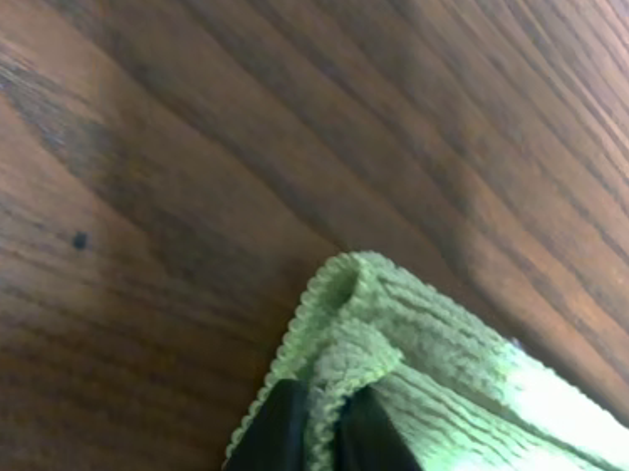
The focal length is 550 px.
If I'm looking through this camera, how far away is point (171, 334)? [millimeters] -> 95 mm.
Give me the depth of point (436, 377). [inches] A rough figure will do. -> 5 in.
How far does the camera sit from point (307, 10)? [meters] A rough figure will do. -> 0.10 m.
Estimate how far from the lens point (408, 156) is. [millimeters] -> 119 mm.
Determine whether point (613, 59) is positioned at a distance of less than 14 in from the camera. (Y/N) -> Y.
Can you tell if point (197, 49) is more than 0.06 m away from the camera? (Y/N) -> Y.
